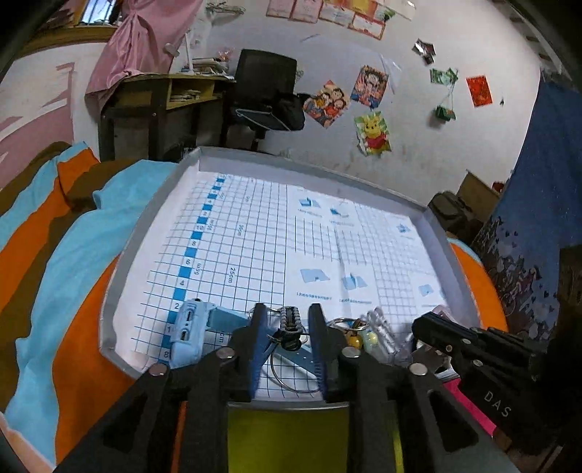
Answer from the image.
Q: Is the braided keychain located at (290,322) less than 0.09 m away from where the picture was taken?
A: nope
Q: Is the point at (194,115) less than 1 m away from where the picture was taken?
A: nope
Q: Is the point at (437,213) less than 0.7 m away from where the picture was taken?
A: nope
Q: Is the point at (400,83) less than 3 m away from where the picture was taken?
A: yep
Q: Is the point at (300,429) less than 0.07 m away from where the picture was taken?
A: nope
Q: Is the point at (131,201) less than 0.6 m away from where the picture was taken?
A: yep
